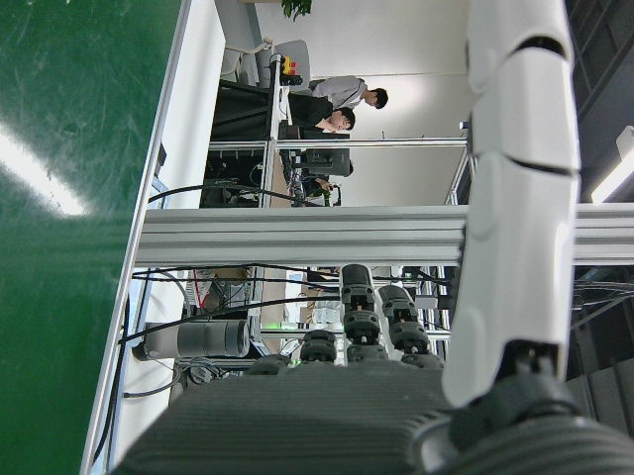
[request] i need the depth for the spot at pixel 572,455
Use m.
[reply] 0.071 metres
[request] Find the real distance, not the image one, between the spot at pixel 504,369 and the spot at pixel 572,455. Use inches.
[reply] 0.6 inches
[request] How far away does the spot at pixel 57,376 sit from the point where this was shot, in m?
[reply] 0.251 metres
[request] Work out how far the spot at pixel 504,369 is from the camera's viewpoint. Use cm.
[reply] 8.1 centimetres
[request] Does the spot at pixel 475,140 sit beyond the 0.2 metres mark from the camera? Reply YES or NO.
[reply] NO
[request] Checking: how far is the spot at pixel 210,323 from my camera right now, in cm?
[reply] 95.6 centimetres
